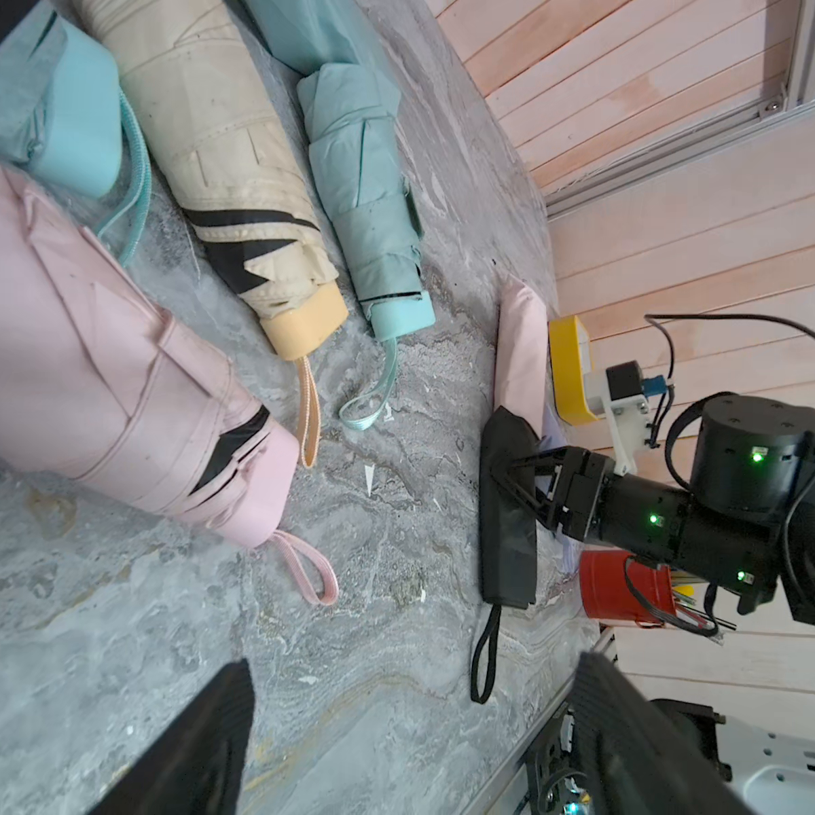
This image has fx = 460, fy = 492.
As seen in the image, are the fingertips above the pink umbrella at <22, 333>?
No.
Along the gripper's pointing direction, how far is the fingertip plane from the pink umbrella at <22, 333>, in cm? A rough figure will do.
5 cm.
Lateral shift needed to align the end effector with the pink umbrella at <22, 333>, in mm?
Left: 101 mm.
